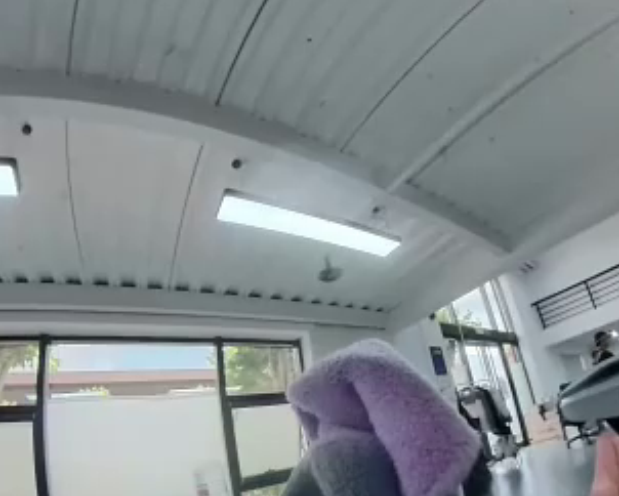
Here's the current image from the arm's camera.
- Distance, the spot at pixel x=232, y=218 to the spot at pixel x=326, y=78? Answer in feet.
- 2.9 feet
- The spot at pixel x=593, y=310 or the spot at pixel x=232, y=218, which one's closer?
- the spot at pixel x=232, y=218
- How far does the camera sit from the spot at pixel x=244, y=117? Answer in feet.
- 5.7 feet
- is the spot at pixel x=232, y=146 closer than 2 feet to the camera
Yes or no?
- no
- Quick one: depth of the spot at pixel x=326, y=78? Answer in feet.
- 5.4 feet
